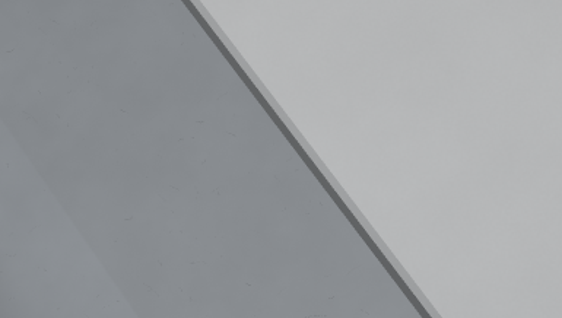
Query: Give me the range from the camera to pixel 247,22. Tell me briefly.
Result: Estimated at 0.52 m.
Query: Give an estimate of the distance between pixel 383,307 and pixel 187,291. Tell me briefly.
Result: ~0.13 m
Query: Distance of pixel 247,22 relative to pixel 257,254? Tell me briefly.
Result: roughly 0.73 m
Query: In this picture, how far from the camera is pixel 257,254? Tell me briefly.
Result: I'd say 1.24 m.
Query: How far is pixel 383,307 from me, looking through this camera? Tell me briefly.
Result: Approximately 1.21 m.
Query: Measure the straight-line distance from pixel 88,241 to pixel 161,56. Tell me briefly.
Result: ~0.14 m
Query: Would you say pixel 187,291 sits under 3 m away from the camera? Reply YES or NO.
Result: YES
